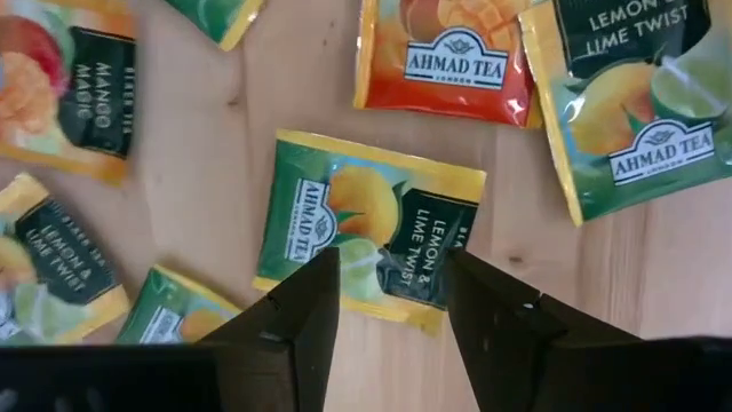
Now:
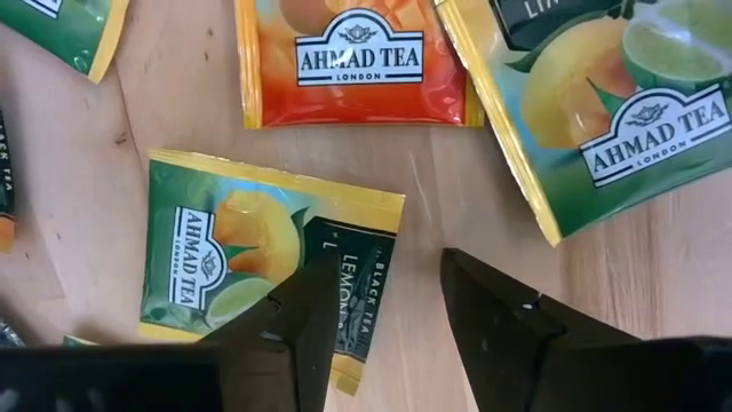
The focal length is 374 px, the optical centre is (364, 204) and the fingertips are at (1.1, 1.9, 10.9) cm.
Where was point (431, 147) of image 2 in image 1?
[496, 139]
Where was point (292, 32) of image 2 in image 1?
[406, 36]
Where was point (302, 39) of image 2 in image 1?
[414, 43]
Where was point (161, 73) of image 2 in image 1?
[283, 52]
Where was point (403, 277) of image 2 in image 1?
[477, 241]
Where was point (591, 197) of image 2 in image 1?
[610, 193]
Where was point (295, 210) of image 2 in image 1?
[396, 182]
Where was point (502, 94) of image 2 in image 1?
[558, 108]
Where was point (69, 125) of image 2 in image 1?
[189, 83]
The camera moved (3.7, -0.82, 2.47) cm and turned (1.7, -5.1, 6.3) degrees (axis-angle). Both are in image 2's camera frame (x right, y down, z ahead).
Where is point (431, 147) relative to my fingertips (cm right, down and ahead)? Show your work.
Same point in image 1: (496, 139)
Lens distortion: small
With the camera's turn undone = (496, 139) rotated by (-1.7, 5.1, -6.3) degrees = (526, 132)
Parallax in x = 526 - 431 = 95 px
Pixels from centre = 526 - 364 = 162 px
Depth = (focal length · move right - pixels from centre · move ahead) / parallax = (374 · 3.7 - 162 · 2.47) / 95 = (1383.8 - 400.14) / 95 = 983.66 / 95 = 10.4 cm
Right of the camera = (x - centre x) · depth / focal length = (431 - 364) · 10.4 / 374 = 1.9 cm
Down from the camera = (y - centre y) · depth / focal length = (147 - 204) · 10.4 / 374 = -1.6 cm
Offset = (right, down, depth) - fingertips = (1.9, -1.6, 10.4) - (1.1, 1.9, 10.9) = (0.8, -3.5, -0.5) cm
Would closing now pinch that exact spot? no
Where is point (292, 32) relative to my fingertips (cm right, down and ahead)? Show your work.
Same point in image 1: (406, 36)
Lens distortion: small
With the camera's turn undone = (406, 36) rotated by (-1.7, 5.1, -6.3) degrees = (421, 42)
Parallax in x = 421 - 292 = 129 px
Pixels from centre = 421 - 364 = 57 px
Depth = (focal length · move right - pixels from centre · move ahead) / parallax = (374 · 3.7 - 57 · 2.47) / 129 = (1383.8 - 140.79) / 129 = 1243.01 / 129 = 9.6 cm
Right of the camera = (x - centre x) · depth / focal length = (292 - 364) · 9.6 / 374 = -1.8 cm
Down from the camera = (y - centre y) · depth / focal length = (32 - 204) · 9.6 / 374 = -4.4 cm
Offset = (right, down, depth) - fingertips = (-1.8, -4.4, 9.6) - (1.1, 1.9, 10.9) = (-2.9, -6.3, -1.3) cm
Would closing now pinch that exact spot? no
